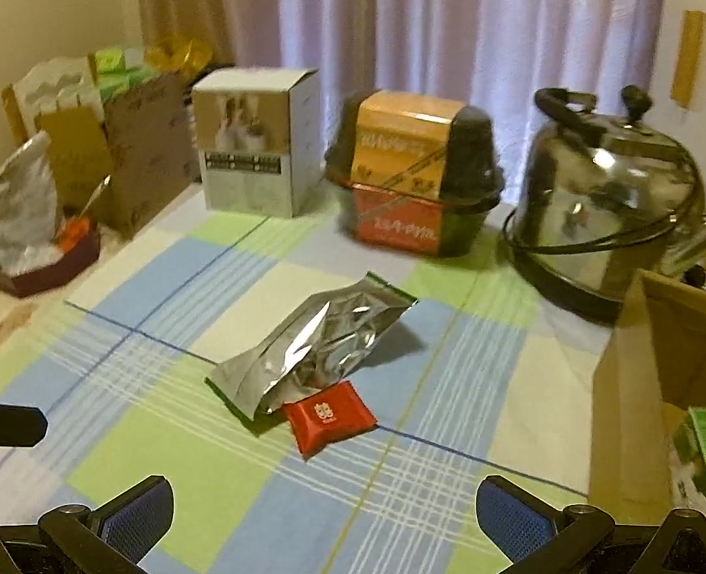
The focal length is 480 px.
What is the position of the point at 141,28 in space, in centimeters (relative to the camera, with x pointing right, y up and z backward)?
(-84.9, 112.5, -167.8)

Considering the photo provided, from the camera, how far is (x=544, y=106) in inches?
17.77

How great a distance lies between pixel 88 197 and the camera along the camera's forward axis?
1.17 meters

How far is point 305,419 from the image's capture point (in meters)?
0.36

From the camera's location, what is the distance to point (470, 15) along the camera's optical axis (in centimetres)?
129.4

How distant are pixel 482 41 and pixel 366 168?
111.7 centimetres

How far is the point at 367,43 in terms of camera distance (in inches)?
54.99

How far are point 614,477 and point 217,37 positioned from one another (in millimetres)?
1827

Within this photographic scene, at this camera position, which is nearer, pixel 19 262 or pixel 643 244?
pixel 643 244

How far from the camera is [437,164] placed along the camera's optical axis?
0.49 metres

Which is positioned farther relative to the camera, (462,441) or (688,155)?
(688,155)

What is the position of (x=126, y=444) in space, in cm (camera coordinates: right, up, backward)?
(-18.7, -12.5, -35.0)

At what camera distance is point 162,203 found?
137.9 centimetres

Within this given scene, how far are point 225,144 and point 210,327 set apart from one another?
26.0 cm

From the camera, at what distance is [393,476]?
1.119ft

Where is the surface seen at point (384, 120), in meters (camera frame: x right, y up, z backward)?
(0.035, 0.179, -0.494)

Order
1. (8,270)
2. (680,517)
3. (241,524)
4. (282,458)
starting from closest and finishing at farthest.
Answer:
1. (680,517)
2. (241,524)
3. (282,458)
4. (8,270)

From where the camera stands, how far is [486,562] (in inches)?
11.09

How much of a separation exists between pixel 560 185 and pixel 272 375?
1.160ft

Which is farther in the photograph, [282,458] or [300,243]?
[300,243]

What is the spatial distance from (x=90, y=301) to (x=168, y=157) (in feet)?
3.27

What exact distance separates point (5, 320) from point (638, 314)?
45.45 inches

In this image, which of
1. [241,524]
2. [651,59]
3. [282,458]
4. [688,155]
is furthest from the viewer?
[651,59]
